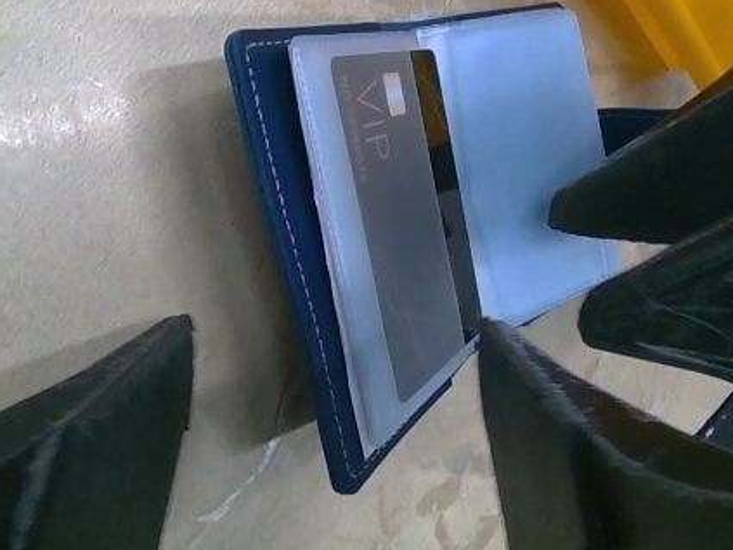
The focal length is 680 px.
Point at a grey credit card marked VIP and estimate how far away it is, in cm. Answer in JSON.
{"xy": [376, 85], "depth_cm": 16.7}
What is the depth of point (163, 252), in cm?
15.2
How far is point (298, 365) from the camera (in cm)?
17.5
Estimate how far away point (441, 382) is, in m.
0.183
